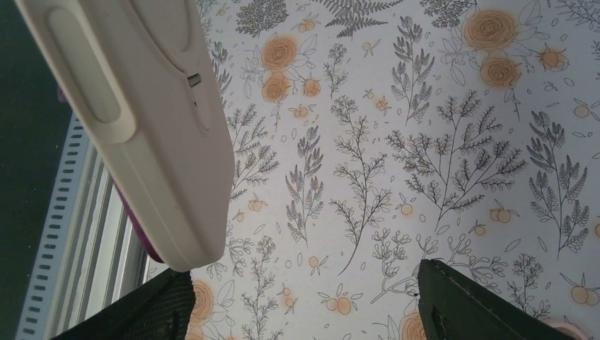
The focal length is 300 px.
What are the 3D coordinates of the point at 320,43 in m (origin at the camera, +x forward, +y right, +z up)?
(0.307, 0.019, 0.131)

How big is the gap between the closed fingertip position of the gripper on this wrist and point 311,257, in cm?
17.1

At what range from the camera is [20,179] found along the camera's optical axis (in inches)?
14.99

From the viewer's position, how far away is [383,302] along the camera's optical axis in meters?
0.24

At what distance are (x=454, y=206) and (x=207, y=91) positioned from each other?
0.21 meters

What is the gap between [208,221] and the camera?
7.7cm

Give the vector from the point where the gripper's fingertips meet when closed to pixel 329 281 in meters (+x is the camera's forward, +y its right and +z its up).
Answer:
(0.157, 0.021, -0.057)

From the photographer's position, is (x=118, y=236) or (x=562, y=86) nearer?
(x=562, y=86)

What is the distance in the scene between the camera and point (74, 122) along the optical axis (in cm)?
37.8

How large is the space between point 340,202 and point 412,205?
0.06 meters

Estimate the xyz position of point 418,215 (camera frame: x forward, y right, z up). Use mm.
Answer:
(244, 95, -35)

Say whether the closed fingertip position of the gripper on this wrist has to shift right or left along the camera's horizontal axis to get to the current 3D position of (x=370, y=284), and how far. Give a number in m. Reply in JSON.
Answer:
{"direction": "right", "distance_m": 0.054}

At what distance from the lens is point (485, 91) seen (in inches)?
9.89

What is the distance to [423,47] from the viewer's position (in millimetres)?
275

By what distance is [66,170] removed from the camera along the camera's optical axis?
0.36 m

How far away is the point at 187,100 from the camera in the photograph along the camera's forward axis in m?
0.08

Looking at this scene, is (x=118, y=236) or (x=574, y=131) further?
(x=118, y=236)

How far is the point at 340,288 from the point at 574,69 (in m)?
0.25

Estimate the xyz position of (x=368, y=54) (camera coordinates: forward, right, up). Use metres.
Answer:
(0.289, 0.064, 0.113)

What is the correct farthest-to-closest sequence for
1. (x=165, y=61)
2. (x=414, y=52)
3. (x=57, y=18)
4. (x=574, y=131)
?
1. (x=414, y=52)
2. (x=574, y=131)
3. (x=165, y=61)
4. (x=57, y=18)

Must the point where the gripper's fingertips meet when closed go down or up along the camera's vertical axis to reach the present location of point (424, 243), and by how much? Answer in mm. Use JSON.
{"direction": "down", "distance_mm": 22}

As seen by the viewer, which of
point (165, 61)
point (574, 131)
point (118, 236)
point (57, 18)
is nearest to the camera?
point (57, 18)

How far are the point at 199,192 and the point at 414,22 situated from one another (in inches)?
11.25

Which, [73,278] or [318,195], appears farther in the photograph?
[73,278]

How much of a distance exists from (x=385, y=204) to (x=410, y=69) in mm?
124

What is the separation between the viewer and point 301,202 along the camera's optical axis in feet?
0.90

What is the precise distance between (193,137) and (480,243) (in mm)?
229
